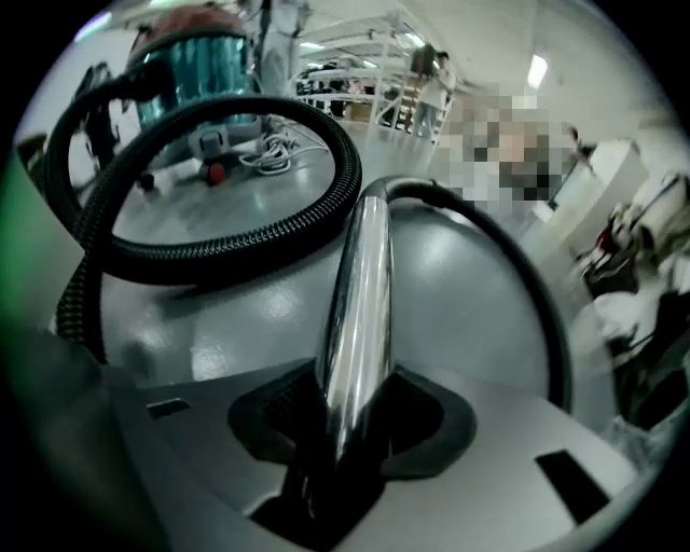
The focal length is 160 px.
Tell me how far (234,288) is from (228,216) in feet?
0.447

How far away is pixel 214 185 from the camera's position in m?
0.241

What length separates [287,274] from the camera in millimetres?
162

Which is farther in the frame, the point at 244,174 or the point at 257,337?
the point at 244,174

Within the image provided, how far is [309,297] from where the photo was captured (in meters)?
0.152

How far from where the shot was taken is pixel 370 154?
0.468m

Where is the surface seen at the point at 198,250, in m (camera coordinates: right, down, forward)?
(-0.141, -0.025, 0.120)

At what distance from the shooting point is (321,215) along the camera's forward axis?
0.175 metres

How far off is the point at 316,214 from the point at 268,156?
27.6 cm

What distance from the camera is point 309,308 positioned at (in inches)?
5.72

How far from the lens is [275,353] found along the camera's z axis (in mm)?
118

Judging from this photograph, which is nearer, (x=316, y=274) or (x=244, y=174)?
(x=316, y=274)

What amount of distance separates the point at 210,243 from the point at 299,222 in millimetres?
91

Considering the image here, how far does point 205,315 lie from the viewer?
12.0 cm

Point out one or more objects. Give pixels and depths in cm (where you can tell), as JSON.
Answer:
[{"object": "hose", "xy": [217, 253], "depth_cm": 12.6}, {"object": "chrome tube", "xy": [362, 290]}, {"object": "teal canister", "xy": [206, 55]}]

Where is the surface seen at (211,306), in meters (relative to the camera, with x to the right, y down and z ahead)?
(-0.130, 0.028, 0.127)

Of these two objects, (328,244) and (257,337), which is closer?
(257,337)

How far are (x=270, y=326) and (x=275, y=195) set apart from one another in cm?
22.5
